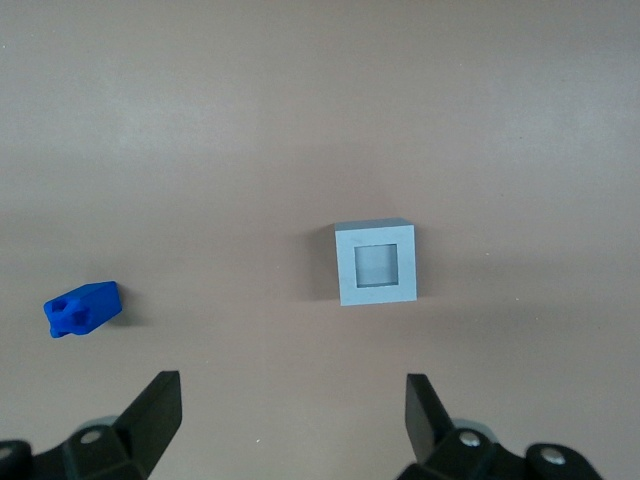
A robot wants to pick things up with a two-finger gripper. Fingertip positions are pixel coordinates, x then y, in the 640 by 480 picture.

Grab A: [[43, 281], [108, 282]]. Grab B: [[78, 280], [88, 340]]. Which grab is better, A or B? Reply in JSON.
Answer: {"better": "B", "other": "misses"}

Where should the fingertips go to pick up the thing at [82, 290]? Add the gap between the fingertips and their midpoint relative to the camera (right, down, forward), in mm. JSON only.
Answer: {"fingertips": [[70, 277], [84, 344]], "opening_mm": 89, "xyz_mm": [-310, 89, 479]}

